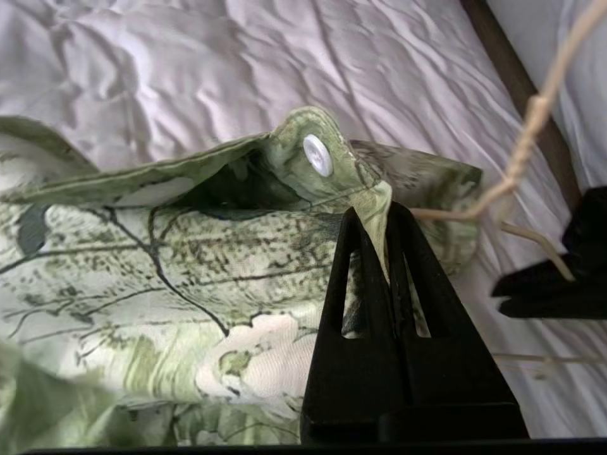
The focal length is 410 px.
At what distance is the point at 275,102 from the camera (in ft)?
1.546

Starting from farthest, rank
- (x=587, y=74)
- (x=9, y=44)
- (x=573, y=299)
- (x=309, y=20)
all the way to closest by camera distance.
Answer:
(x=587, y=74) > (x=309, y=20) > (x=9, y=44) > (x=573, y=299)

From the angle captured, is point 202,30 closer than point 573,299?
No

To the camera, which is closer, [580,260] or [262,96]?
[580,260]

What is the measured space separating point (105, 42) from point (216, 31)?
0.122 meters

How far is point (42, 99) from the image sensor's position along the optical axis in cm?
39.5

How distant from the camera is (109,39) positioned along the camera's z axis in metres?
0.449

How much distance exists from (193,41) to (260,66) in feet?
0.253

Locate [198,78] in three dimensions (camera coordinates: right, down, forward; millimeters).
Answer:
(-114, -162, 453)

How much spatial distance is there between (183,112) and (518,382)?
1.511 ft

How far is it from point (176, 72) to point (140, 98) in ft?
0.168

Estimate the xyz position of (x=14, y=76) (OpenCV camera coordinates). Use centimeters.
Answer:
(-26.4, -13.9, 39.5)

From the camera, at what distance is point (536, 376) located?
43.4cm

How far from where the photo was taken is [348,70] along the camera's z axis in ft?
1.794

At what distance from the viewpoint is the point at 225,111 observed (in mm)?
450

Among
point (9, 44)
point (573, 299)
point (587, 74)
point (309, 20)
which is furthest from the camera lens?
point (587, 74)

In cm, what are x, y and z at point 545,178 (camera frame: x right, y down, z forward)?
(36.5, -7.5, 59.0)

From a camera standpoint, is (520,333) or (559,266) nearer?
(559,266)

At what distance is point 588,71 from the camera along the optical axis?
966 mm

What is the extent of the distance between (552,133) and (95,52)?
1050mm

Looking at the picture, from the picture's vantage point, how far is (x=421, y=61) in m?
0.600

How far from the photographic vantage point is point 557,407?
16.67 inches

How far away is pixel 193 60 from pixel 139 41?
0.058 metres
